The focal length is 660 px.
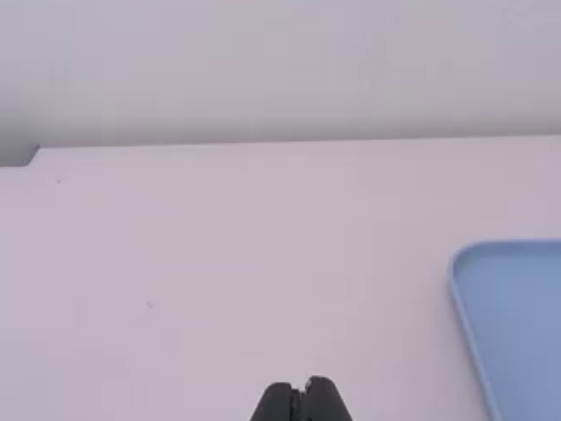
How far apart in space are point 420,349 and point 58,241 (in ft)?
0.843

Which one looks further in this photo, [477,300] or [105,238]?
[105,238]

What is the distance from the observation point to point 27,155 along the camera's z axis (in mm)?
569

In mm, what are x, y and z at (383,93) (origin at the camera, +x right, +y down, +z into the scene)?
(91, -104, 580)

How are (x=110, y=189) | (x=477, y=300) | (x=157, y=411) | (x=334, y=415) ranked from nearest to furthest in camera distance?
1. (x=334, y=415)
2. (x=157, y=411)
3. (x=477, y=300)
4. (x=110, y=189)

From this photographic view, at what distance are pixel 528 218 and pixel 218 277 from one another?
0.741 ft

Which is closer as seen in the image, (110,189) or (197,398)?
(197,398)

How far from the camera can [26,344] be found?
0.384m

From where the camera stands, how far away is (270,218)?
482mm

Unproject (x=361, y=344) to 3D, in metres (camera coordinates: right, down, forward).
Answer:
(0.046, 0.075, 0.376)

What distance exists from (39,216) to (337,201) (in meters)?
0.221

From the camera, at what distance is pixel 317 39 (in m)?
0.554

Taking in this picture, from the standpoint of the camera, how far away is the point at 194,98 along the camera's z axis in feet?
1.912

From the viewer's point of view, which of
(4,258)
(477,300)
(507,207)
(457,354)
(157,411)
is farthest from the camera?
(507,207)

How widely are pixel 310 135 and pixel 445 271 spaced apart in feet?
0.720

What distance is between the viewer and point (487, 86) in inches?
22.67

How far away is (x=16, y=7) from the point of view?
542 millimetres

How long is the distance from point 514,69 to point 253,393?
0.378 m

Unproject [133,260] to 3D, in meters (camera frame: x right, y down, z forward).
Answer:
(-0.098, 0.033, 0.447)

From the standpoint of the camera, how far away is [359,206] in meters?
0.492

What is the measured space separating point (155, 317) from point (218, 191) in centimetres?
14.2

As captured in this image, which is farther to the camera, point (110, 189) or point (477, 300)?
point (110, 189)

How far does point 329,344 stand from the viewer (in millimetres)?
377
